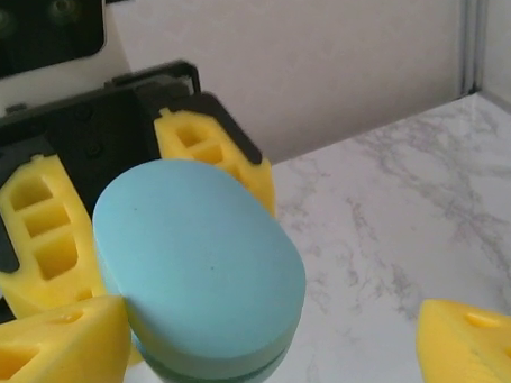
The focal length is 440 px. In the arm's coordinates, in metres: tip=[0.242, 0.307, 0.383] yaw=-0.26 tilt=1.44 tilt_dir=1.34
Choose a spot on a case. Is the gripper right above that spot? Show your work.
Case: at (199, 274)
Going straight down, the gripper lands at: (273, 316)
Offset right in the picture ≈ -0.014 m
Offset up in the picture ≈ 0.007 m
Picture right, in the arm's axes = (cos(yaw), sin(yaw)) = (cos(-0.26), sin(-0.26)) = (0.966, -0.257)
Picture up, in the arm's axes = (-sin(yaw), cos(yaw)) = (0.257, 0.966)
Move = offset right × picture right + offset up × picture up = -0.014 × (0.966, -0.257) + 0.007 × (0.257, 0.966) = (-0.012, 0.010) m
New position = tip + move = (0.242, 0.307) + (-0.012, 0.010) = (0.230, 0.317) m
Length of the move = √((-0.012)² + 0.010²) = 0.016 m
Lined up (within 0.02 m)? 0.016 < 0.02, so yes
